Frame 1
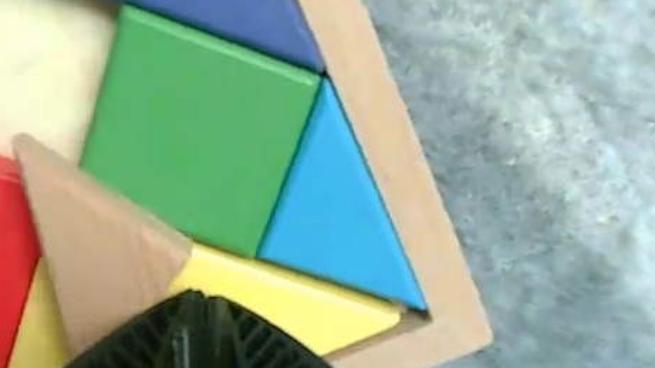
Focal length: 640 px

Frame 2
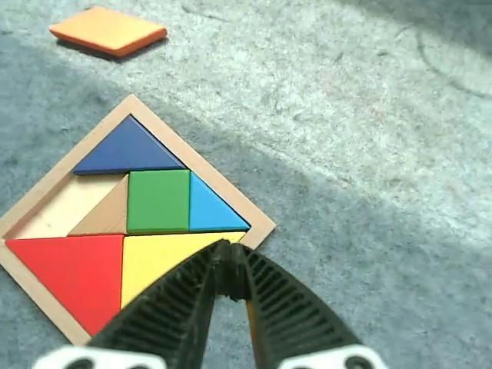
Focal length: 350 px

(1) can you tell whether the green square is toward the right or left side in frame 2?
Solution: left
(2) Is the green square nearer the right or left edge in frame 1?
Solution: left
